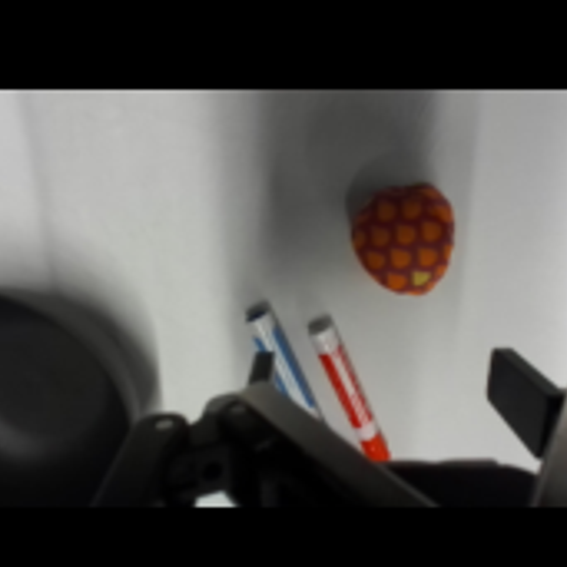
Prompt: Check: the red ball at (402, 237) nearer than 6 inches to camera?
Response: nope

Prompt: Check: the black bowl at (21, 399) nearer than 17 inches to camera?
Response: yep

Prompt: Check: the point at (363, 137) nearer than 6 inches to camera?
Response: nope

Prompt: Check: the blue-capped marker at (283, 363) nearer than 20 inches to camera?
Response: yep

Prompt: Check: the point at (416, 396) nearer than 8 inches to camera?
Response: nope

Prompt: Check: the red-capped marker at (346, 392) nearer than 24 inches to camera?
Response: yep

